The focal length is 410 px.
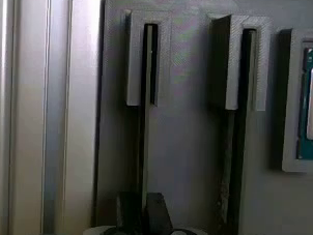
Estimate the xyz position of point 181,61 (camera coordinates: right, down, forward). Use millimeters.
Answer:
(10, -23, 172)

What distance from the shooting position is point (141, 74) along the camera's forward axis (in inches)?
5.93

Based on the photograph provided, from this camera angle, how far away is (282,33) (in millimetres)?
173

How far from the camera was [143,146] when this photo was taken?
0.524 feet

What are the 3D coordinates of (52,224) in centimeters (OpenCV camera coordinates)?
(-4.7, 4.8, 18.2)

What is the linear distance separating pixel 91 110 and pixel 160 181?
0.139ft

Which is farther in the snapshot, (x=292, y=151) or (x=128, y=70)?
(x=292, y=151)

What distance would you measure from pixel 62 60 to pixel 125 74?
2.8 cm

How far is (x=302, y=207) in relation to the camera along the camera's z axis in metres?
0.187

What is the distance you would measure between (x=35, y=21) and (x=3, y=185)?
0.242 ft

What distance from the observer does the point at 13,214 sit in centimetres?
17.8

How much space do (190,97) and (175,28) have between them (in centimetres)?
3.0

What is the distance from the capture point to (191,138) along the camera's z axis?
6.93 inches

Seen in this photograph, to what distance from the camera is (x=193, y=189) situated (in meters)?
0.179

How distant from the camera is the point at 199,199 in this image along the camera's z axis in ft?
0.590

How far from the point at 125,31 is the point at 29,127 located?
59 mm

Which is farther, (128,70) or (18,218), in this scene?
(18,218)

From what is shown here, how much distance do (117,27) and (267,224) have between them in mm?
106

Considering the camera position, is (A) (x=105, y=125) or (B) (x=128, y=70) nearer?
(B) (x=128, y=70)

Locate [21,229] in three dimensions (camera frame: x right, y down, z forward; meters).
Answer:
(-0.060, 0.050, 0.179)

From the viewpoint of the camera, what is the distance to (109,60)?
17.1cm
